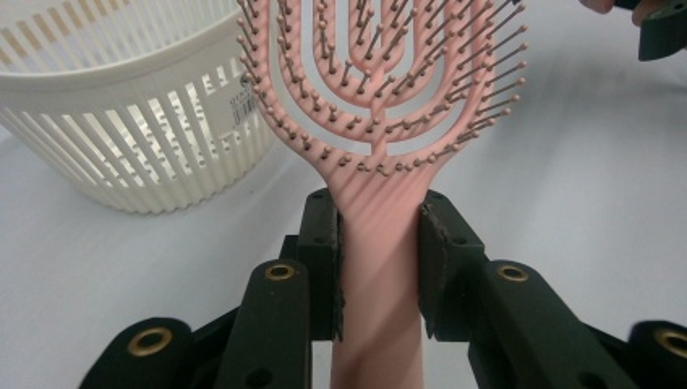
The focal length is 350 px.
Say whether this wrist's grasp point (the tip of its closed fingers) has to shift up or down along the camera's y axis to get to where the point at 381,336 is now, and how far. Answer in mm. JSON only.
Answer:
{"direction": "down", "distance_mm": 24}

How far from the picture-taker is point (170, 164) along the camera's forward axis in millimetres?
176

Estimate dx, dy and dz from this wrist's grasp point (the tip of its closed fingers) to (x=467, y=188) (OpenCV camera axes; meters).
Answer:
(0.072, -0.011, 0.119)

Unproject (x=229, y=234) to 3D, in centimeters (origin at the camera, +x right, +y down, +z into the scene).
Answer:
(-6.7, 2.3, 20.7)

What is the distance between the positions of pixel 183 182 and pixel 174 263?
46mm

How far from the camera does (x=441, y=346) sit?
0.175 m

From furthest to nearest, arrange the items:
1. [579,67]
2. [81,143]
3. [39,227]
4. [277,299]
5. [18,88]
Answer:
[579,67], [39,227], [81,143], [18,88], [277,299]

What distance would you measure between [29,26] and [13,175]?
4.04 inches

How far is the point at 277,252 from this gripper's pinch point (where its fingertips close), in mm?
103

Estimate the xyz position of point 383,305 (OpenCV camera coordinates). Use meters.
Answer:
(0.009, 0.025, 0.078)

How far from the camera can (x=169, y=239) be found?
0.665ft

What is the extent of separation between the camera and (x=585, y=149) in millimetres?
257

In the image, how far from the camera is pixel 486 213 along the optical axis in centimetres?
22.2

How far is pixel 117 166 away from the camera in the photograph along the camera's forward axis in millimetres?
167

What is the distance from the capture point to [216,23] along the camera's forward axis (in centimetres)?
14.2

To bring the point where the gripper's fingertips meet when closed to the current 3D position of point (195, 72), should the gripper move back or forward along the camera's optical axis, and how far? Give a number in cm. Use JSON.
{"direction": "forward", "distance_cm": 3.3}

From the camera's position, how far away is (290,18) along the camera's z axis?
0.256ft

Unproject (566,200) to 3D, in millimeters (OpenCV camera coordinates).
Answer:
(146, 3, 230)

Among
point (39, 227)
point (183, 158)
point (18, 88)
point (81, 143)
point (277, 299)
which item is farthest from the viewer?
point (39, 227)

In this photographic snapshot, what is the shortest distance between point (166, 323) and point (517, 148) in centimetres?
25.7

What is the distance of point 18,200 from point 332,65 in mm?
243

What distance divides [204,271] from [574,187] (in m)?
0.241

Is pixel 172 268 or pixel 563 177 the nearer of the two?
pixel 172 268

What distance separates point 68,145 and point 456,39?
0.544ft

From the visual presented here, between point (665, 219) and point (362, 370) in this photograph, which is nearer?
point (362, 370)

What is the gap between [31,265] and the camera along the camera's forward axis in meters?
0.191
